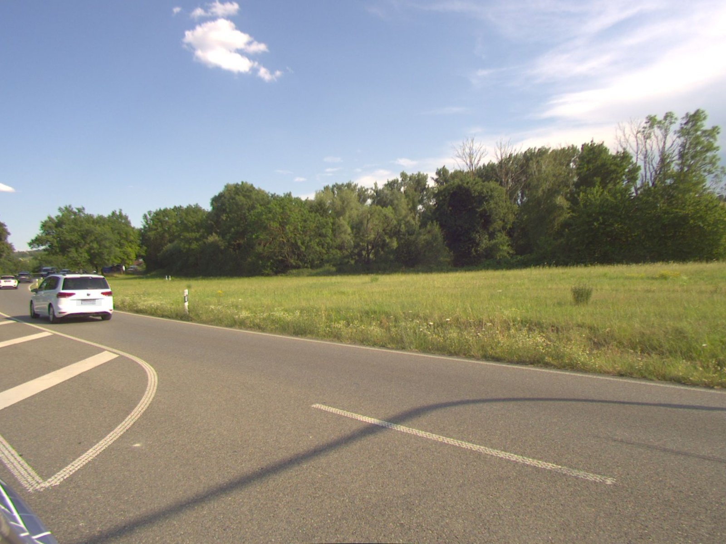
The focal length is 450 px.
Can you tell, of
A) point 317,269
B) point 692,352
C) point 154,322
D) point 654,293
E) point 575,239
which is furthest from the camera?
point 317,269

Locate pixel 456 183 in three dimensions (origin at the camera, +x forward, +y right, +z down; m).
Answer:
(58.78, 12.21, -11.17)

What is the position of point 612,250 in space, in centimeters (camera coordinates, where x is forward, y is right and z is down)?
(4129, 2279, -189)

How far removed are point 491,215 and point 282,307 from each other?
44.7 m

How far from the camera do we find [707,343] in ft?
23.9

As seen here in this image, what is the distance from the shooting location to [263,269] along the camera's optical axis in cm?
7713

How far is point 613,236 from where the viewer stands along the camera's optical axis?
41.4 metres

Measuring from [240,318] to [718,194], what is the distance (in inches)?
1727

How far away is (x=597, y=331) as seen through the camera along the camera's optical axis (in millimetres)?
8729

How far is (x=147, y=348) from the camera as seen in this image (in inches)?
389

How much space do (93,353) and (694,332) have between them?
1118 cm

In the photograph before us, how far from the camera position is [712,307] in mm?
9273

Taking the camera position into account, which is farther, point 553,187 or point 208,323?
point 553,187

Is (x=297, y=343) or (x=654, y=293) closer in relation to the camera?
(x=297, y=343)

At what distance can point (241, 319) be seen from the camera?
542 inches

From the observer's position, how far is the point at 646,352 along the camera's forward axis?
25.2 ft

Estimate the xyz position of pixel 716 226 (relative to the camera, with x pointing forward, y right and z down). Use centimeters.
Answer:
(3614, 2825, -355)

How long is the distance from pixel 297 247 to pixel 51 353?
66.6 meters

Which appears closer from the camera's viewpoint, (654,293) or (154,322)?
(654,293)

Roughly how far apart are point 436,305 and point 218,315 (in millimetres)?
7164

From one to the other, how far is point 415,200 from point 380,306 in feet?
191

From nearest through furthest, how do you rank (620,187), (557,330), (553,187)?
(557,330), (620,187), (553,187)

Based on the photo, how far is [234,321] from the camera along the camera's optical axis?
14273mm
